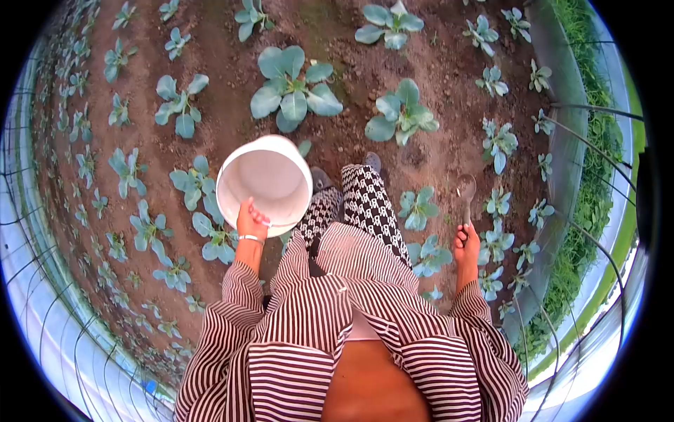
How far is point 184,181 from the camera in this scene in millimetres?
1040

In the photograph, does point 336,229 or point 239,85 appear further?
point 239,85

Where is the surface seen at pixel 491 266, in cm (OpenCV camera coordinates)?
(142.3, 55.6, 136.4)

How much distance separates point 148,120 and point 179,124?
0.377 meters

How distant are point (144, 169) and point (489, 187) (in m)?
2.314

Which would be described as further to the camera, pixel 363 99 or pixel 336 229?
pixel 363 99

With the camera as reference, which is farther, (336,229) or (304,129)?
(304,129)

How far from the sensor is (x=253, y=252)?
44.3 centimetres

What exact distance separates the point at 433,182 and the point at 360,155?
1.534 ft

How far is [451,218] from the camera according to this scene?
1308 millimetres

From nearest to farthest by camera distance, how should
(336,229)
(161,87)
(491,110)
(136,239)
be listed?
(336,229) < (161,87) < (491,110) < (136,239)

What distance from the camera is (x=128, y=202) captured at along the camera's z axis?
1212mm

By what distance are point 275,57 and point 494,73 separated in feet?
3.989

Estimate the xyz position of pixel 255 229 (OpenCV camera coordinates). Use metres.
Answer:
(-0.160, 0.064, 0.475)

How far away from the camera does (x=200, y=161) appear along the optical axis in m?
0.985

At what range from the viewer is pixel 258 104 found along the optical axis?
904mm

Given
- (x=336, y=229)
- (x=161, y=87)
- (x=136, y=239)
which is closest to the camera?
(x=336, y=229)

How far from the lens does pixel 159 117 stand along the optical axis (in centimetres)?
87.0

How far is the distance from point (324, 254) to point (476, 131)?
1.231 meters

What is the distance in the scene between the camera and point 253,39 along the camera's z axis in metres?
0.876

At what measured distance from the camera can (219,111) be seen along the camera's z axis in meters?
1.076

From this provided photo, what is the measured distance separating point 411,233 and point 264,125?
1.098 meters

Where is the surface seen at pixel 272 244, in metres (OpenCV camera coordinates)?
(-0.358, 0.299, 1.418)
